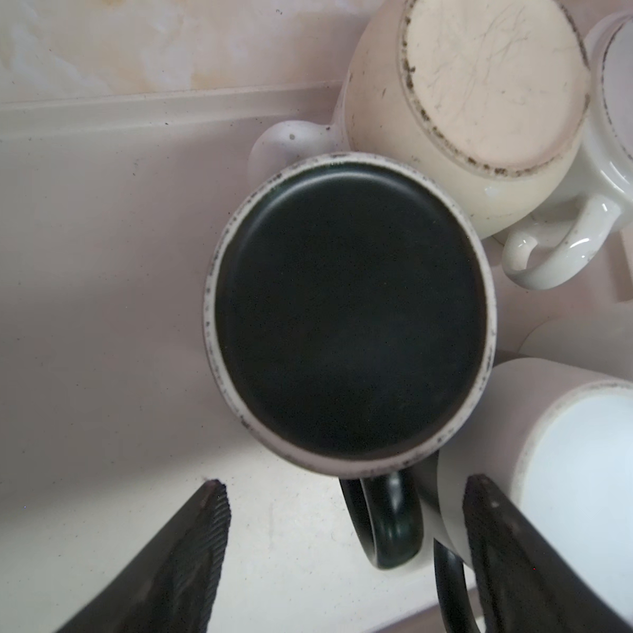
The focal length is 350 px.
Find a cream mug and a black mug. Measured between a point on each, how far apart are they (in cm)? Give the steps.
Cream mug: pixel (462, 97), depth ≈ 10.8 cm
Black mug: pixel (350, 301), depth ≈ 9.4 cm
Difference in the image plane ≈ 6.8 cm
Depth difference = 10.8 - 9.4 = 1.4 cm
Total distance = √(difference in the image plane² + depth difference²) = √(6.8² + 1.4²) = 6.9 cm
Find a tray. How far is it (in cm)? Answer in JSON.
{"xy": [34, 423], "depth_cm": 15.4}
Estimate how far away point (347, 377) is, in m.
0.092
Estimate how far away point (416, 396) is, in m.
0.095
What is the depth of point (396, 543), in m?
0.106
